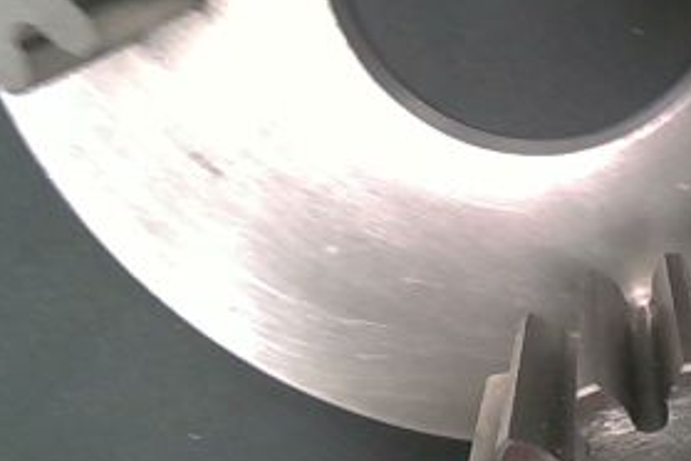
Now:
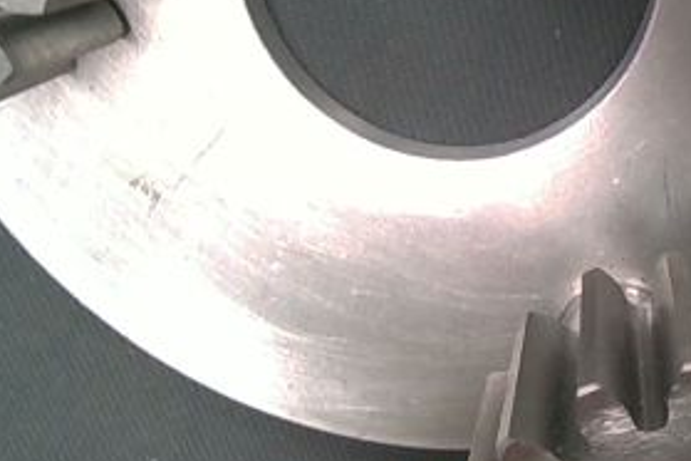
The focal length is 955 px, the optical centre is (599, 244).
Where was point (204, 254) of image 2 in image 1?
[262, 234]
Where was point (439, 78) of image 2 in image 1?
[512, 70]
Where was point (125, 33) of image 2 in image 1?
[197, 4]
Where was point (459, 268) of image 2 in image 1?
[519, 264]
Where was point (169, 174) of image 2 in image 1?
[231, 151]
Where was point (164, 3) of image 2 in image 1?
out of view
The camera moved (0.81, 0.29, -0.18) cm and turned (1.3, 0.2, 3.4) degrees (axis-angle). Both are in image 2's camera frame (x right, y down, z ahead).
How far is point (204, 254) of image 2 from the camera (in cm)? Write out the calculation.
In image 1: (262, 234)
Lens distortion: small
Without the rotation = (262, 234) rotated by (-1.3, -0.2, -3.4) degrees = (259, 276)
Disparity in x = 259 - 204 = 55 px
Pixels from centre = 259 - 599 = -340 px
Depth = (focal length · move right - pixels from centre · move ahead) / disparity = (955 · 0.81 - (-340) · (-0.18)) / 55 = (773.55 - 61.2) / 55 = 712.35 / 55 = 13.0 cm
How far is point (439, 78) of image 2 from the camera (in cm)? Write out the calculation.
In image 1: (512, 70)
Lens distortion: small
Without the rotation = (512, 70) rotated by (-1.3, -0.2, -3.4) degrees = (499, 98)
Disparity in x = 499 - 439 = 60 px
Pixels from centre = 499 - 599 = -100 px
Depth = (focal length · move right - pixels from centre · move ahead) / disparity = (955 · 0.81 - (-100) · (-0.18)) / 60 = (773.55 - 18) / 60 = 755.55 / 60 = 12.6 cm
